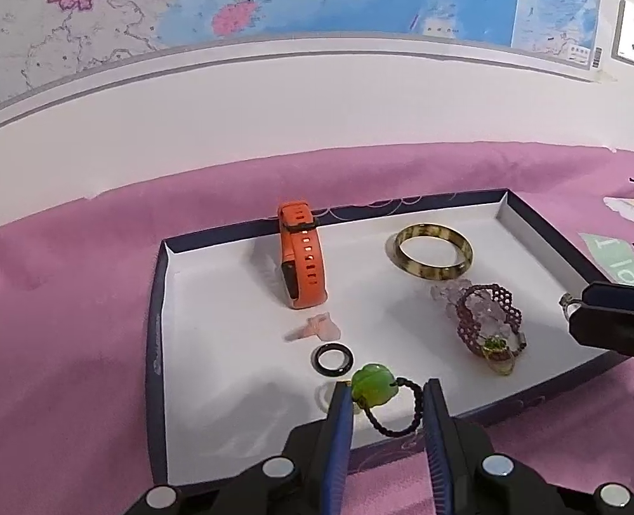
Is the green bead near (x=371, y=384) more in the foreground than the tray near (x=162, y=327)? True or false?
true
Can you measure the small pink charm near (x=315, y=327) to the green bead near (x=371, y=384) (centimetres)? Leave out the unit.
11.9
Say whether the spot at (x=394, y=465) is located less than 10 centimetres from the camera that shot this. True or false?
false
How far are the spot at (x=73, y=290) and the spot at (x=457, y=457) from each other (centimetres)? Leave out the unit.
31.7
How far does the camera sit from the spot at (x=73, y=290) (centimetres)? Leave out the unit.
28.3
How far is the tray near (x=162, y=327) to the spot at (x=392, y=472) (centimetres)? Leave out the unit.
15.6
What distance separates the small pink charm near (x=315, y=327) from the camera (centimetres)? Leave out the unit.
23.7
